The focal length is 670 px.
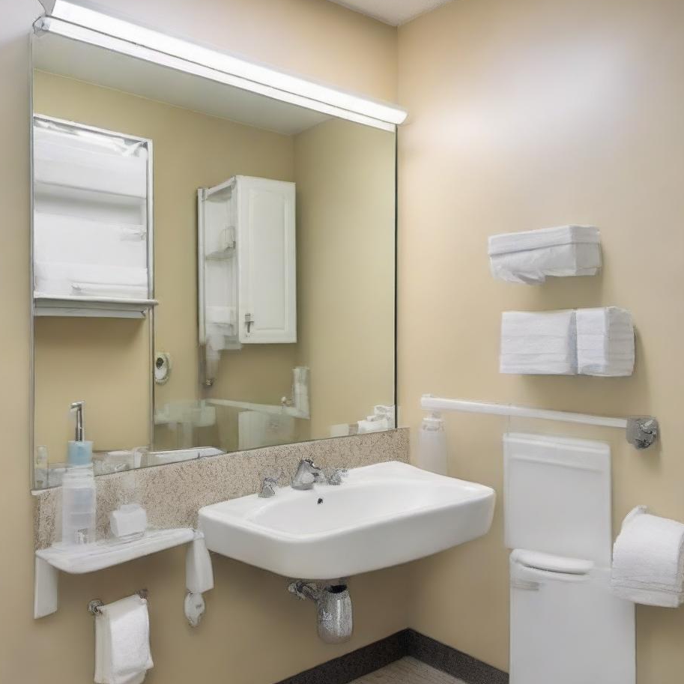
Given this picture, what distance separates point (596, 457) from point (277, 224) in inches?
47.3

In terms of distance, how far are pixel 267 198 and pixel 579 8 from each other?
1077 mm

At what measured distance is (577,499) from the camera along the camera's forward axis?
199 centimetres

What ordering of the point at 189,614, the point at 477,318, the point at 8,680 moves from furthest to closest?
the point at 477,318 → the point at 189,614 → the point at 8,680

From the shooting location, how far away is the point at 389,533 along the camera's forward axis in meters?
1.69

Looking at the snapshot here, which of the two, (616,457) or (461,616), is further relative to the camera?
(461,616)

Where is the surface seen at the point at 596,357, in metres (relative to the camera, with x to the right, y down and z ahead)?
(0.67, 0.04, 1.79)

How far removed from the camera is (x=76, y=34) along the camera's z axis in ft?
5.61

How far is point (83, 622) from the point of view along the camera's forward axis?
68.2 inches

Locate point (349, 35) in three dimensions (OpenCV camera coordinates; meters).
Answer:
(0.03, -1.08, 2.38)

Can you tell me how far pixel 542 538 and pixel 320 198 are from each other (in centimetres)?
130

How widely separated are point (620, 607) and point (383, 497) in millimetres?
733

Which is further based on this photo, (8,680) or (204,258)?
(204,258)

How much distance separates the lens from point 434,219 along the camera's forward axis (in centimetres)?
241

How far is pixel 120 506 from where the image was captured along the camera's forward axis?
1.76 metres

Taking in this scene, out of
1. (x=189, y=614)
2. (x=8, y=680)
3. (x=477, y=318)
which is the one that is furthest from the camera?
(x=477, y=318)

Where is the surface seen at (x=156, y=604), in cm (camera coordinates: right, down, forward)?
(-52, 73, 186)

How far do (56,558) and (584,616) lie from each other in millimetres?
1456

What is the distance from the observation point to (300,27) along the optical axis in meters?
2.24

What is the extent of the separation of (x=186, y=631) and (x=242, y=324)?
3.01 feet

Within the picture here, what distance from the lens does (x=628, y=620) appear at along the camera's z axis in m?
1.87

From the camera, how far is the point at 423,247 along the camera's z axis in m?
2.45

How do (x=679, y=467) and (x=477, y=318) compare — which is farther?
(x=477, y=318)
